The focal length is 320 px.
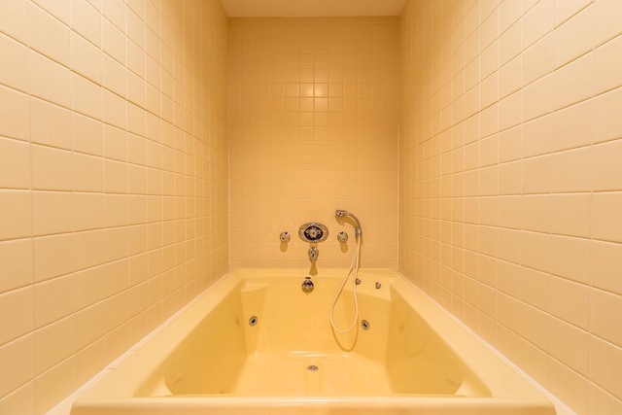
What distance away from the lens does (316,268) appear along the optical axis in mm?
1968

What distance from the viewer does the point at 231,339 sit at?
144cm

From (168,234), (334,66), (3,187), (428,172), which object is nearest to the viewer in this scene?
(3,187)

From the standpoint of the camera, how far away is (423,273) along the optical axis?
1526 mm

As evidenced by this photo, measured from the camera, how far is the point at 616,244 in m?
0.55

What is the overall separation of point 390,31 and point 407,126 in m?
0.67

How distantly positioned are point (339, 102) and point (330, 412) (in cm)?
173

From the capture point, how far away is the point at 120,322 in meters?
0.87

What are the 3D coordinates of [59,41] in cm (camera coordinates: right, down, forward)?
(-53, -35, 66)

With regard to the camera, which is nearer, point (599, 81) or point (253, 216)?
point (599, 81)

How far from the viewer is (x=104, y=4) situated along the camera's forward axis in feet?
2.63

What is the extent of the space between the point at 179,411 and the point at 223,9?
2035mm

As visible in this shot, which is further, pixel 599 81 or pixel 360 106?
pixel 360 106

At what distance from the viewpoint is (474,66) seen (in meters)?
1.03

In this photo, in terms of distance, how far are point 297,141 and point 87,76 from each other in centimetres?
132

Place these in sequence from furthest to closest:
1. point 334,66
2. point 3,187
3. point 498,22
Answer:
point 334,66 > point 498,22 > point 3,187

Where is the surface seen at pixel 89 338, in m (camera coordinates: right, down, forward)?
(-0.52, 0.31, 0.75)

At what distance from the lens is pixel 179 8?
49.0 inches

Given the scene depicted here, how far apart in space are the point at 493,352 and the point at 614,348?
38 cm

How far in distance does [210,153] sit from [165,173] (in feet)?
1.72

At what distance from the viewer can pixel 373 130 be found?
199 cm

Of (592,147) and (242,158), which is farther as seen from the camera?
(242,158)

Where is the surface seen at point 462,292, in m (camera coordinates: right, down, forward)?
(0.54, 0.30, 1.12)
